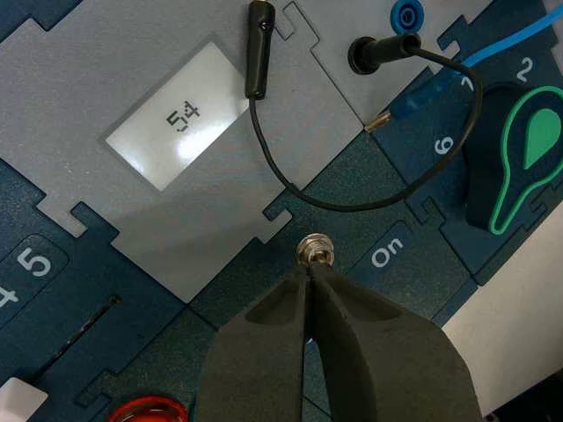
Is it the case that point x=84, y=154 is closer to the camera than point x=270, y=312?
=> no
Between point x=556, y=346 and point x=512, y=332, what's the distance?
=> approximately 7.1 cm
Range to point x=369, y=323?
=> approximately 8.6 cm
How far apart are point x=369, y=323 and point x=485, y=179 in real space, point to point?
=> approximately 10.6 cm
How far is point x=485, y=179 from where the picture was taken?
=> approximately 16.0 cm
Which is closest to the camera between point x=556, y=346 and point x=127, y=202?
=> point x=127, y=202
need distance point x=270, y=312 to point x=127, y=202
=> approximately 7.0 cm
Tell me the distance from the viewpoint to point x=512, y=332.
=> approximately 33.7 cm
